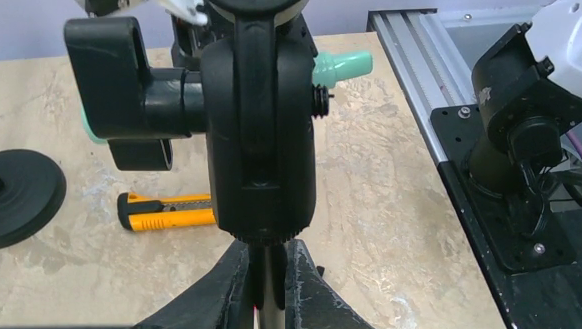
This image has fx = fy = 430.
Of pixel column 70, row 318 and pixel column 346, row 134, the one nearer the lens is pixel column 70, row 318.
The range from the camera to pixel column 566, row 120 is 322 millimeters.
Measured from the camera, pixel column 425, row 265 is 377 millimeters away.
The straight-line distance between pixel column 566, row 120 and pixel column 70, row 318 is 420 millimeters.
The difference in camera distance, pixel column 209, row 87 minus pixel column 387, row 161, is -367 millimeters.
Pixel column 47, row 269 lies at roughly 371 millimeters from the camera.
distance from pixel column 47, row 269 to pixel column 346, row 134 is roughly 318 millimeters
